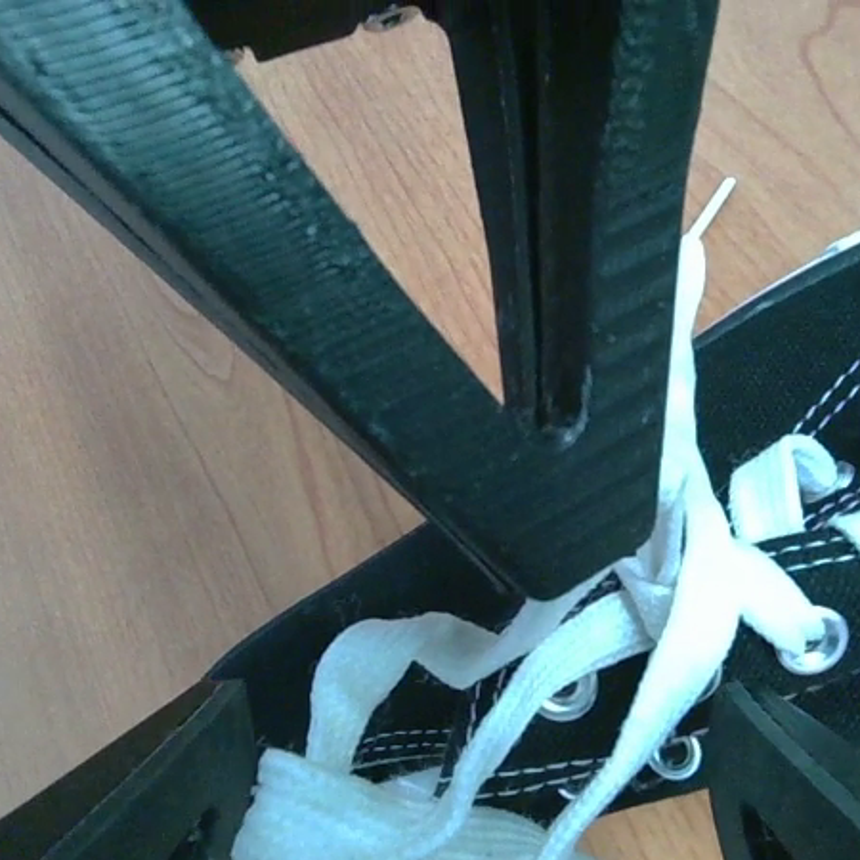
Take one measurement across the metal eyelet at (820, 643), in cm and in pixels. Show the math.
Real size ≈ 1.0 cm
Edges: (793, 673), (843, 618)
Size in pixels = sqrt((843 - 793)^2 + (673 - 618)^2) = 74 px
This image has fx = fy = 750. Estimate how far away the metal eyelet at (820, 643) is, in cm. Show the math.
Depth = focal length * real size / size in pixels = 750 * 1.0 / 74 = 10.1 cm
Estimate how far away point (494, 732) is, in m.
0.10
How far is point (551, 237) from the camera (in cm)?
6.8
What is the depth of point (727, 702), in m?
0.09
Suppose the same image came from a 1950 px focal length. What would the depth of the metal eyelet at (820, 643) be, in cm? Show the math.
Depth = focal length * real size / size in pixels = 1950 * 1.0 / 74 = 26.4 cm
